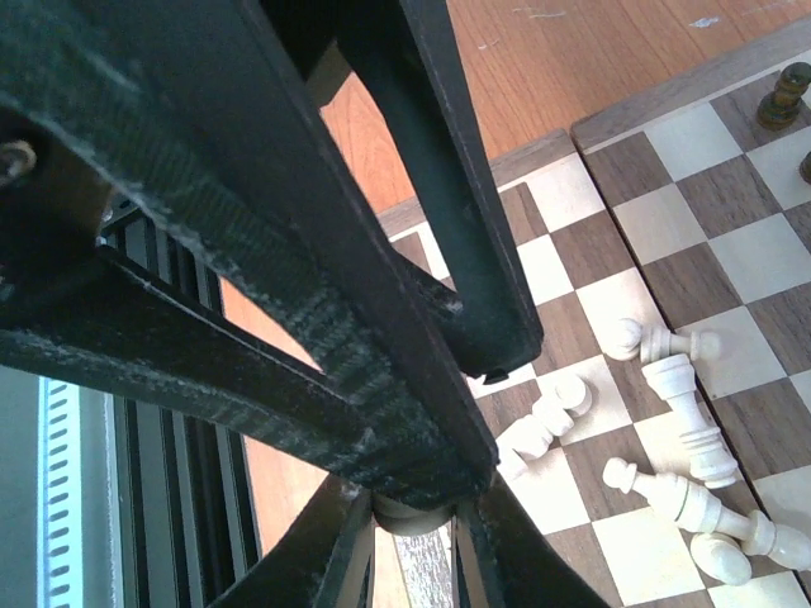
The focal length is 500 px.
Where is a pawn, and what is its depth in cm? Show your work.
Position in the image: (716, 554)
Edge pixels: (707, 573), (736, 543)
Size in the image = sqrt((736 - 707)**2 + (573 - 543)**2) = 42 px
Actual size ~ 1.4 cm
Depth = focal length * actual size / size in the image = 500 * 1.4 / 42 = 16.7 cm
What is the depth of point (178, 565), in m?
0.286
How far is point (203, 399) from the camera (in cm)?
6.5
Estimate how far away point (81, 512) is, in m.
0.323
